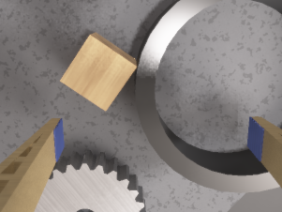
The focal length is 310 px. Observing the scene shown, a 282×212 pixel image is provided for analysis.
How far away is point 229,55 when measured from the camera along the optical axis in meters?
0.152

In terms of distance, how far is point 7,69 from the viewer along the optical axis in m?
0.150

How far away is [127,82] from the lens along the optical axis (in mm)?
154

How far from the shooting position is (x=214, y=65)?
15.3 centimetres

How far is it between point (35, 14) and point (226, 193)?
0.434 ft

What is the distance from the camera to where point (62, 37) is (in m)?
0.146

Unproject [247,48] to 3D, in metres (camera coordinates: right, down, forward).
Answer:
(0.051, -0.028, 0.151)

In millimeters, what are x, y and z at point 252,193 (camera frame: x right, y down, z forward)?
(58, 46, 174)

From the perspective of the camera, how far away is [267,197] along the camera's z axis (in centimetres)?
17.5

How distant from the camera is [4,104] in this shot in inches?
6.07

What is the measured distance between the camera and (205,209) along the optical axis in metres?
0.174

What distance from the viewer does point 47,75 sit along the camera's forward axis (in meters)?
0.151

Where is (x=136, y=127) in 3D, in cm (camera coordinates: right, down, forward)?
(-0.3, 1.0, 16.0)
